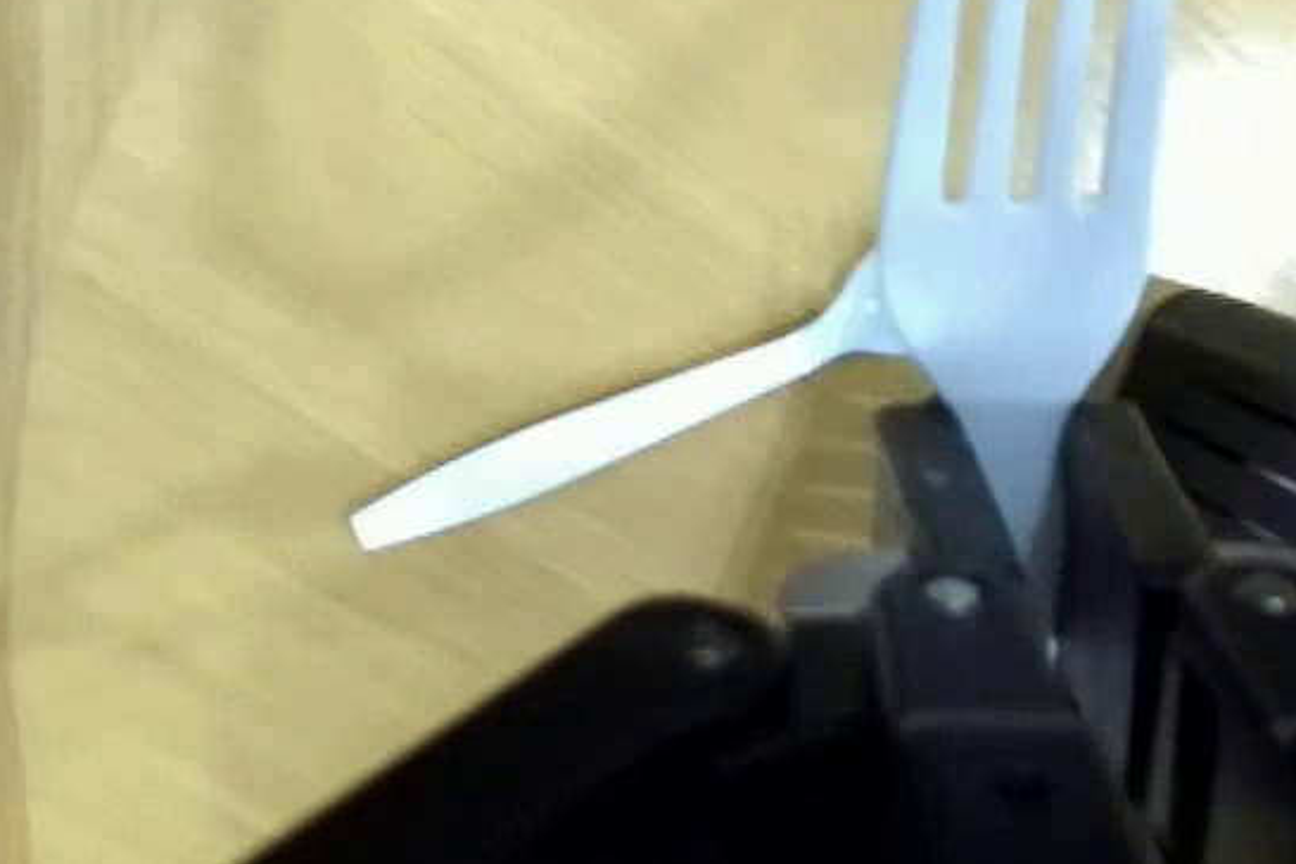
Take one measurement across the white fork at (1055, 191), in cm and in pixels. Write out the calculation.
Real size: about 2.6 cm
Opposite edges: (887, 173), (1149, 201)
Size in the image = sqrt((1149 - 887)^2 + (201 - 173)^2) = 263 px
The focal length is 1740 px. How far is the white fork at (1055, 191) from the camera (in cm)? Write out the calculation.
Distance from the camera = focal length * real size / size in the image = 1740 * 2.6 / 263 = 17.2 cm
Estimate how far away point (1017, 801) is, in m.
0.10
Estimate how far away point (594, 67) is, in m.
0.35
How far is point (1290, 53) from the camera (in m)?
0.39
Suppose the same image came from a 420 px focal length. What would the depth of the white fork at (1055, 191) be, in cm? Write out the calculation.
Distance from the camera = focal length * real size / size in the image = 420 * 2.6 / 263 = 4.2 cm
